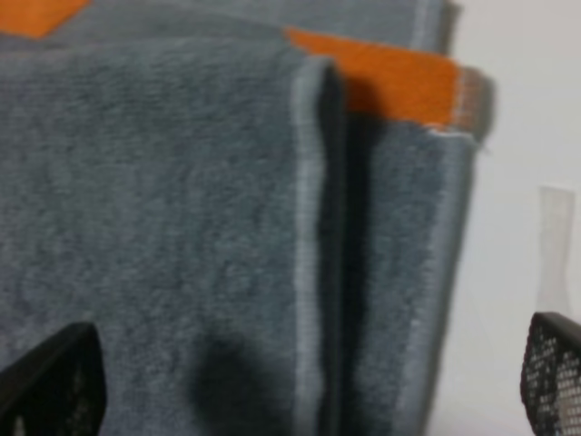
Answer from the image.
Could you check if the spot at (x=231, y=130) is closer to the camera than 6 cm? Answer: No
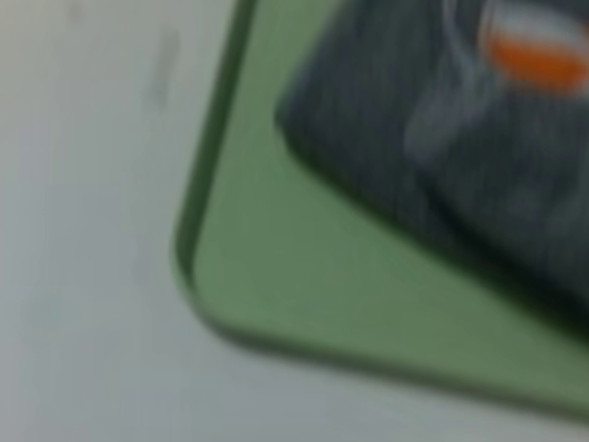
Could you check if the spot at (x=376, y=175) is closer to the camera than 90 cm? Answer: Yes
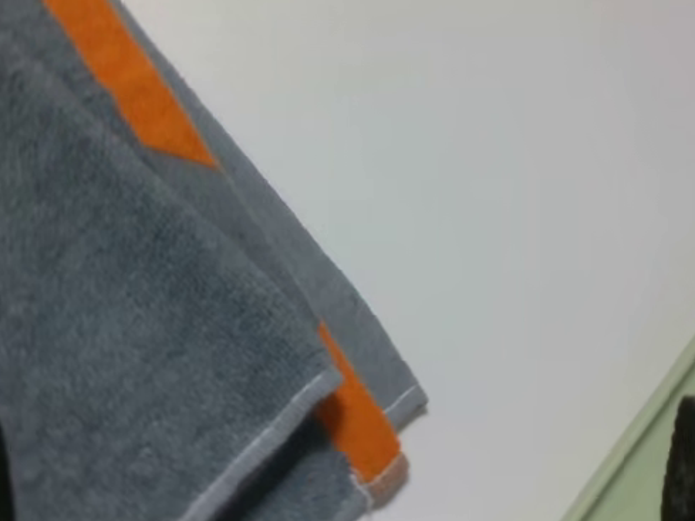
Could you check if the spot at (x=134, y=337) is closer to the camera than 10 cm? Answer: No
